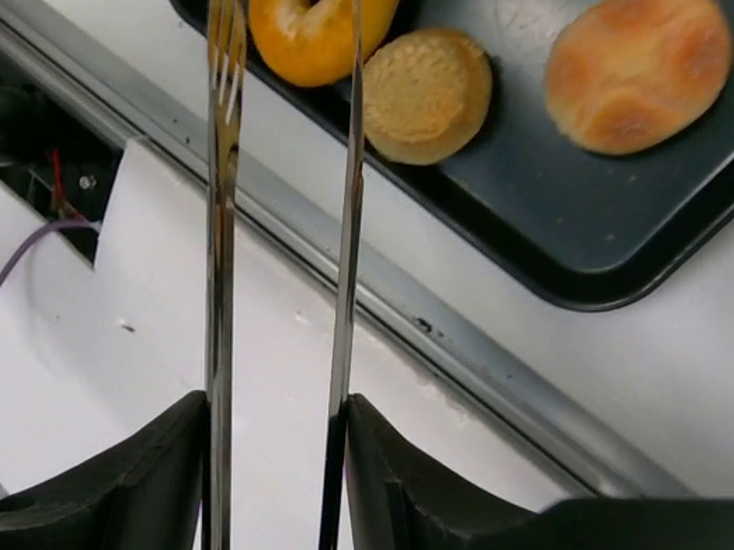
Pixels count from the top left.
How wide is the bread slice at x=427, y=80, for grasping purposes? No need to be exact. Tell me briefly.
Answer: That'd be about 6 cm.
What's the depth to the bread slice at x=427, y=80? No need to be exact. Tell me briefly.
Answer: About 26 cm from the camera.
